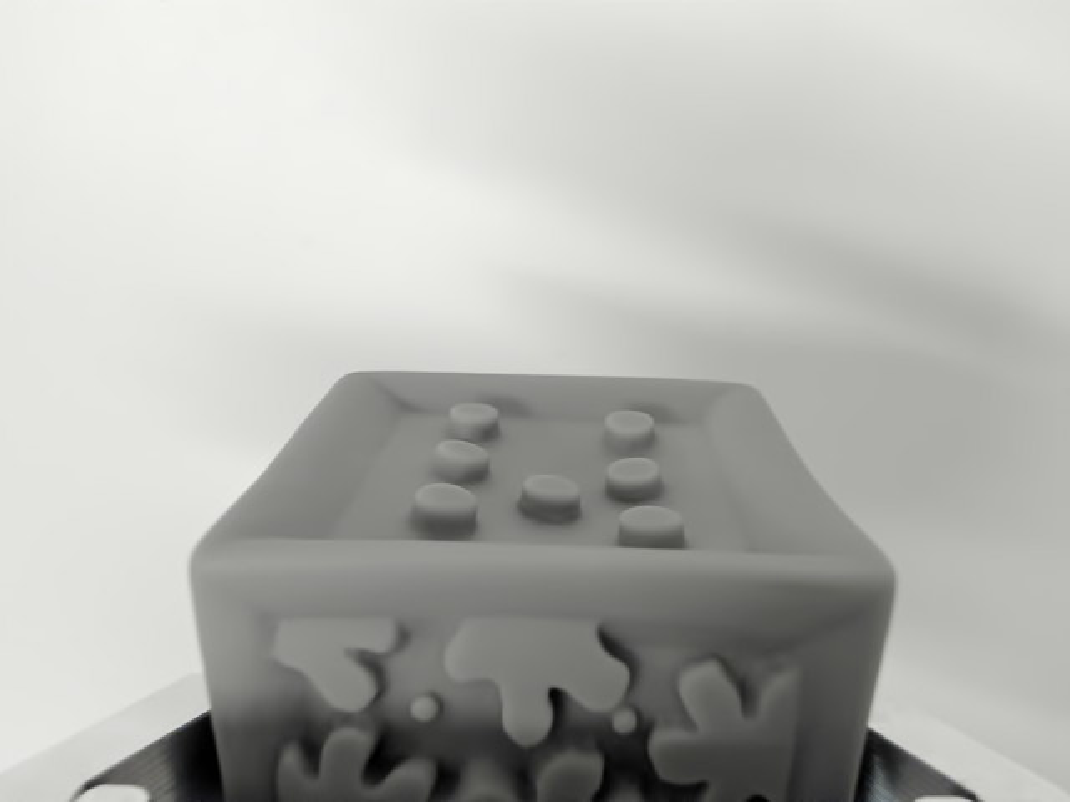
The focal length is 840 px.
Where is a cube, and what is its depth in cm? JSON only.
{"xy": [540, 588], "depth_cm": 7.0}
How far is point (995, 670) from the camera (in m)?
0.249
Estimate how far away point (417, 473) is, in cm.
8.8
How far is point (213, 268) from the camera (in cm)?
21.8
